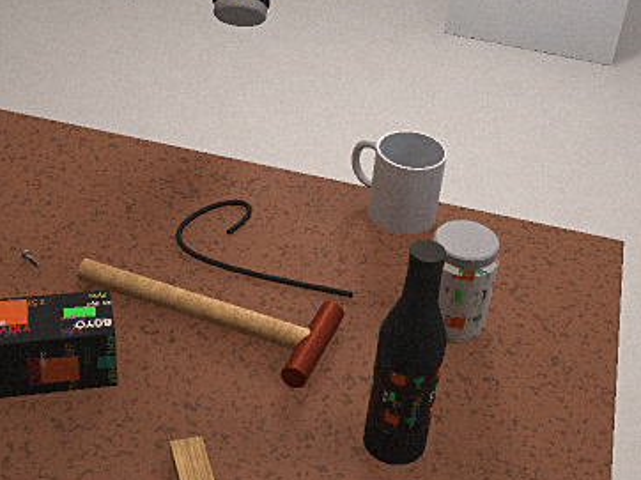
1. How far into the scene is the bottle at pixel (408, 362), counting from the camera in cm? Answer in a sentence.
The bottle at pixel (408, 362) sits about 96 cm away.
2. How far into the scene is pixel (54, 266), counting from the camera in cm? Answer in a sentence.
Pixel (54, 266) sits about 123 cm away.
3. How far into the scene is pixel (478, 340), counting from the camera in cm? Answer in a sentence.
Pixel (478, 340) sits about 119 cm away.
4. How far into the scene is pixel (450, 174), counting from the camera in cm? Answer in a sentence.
Pixel (450, 174) sits about 275 cm away.
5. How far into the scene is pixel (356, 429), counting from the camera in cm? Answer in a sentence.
Pixel (356, 429) sits about 107 cm away.
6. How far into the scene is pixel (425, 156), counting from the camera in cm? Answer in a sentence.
Pixel (425, 156) sits about 135 cm away.
